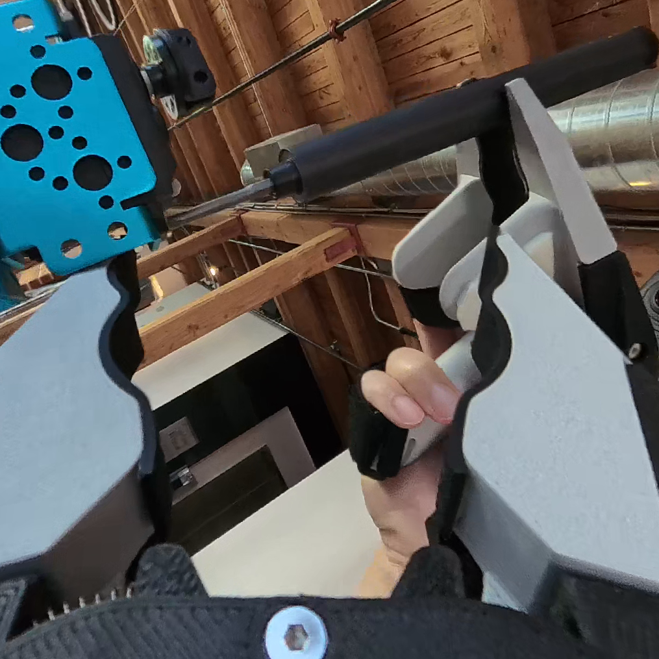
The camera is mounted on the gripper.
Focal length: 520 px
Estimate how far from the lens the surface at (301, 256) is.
roughly 321.8 cm
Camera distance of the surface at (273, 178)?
roughly 13.8 cm
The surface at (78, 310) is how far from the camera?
roughly 9.9 cm
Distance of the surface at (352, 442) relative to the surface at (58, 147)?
roughly 15.4 cm
